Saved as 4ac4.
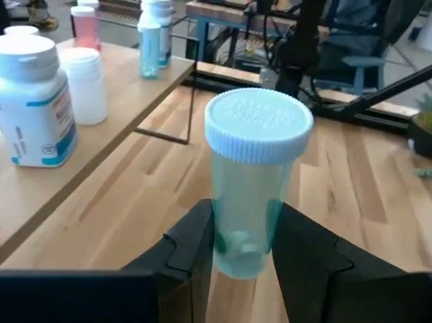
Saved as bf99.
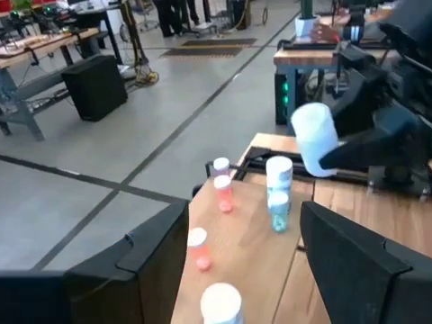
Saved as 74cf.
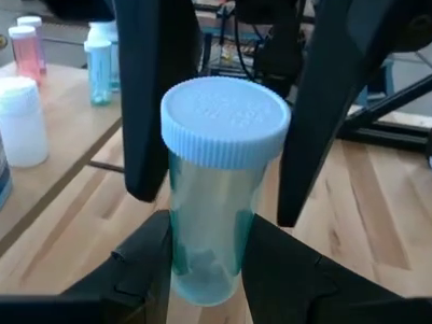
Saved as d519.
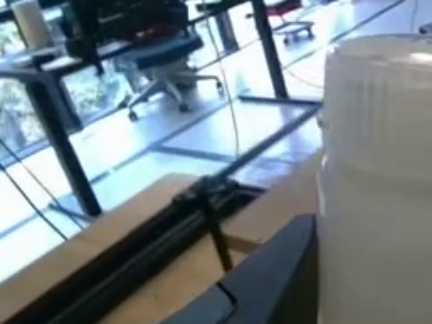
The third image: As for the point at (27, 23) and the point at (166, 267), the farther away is the point at (27, 23).
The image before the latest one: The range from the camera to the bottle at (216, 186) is 7.7 centimetres.
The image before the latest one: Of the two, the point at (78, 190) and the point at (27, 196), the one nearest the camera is the point at (27, 196).
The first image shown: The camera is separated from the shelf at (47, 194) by 19.5 centimetres.
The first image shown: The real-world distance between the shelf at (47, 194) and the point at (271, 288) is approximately 24.2 centimetres.
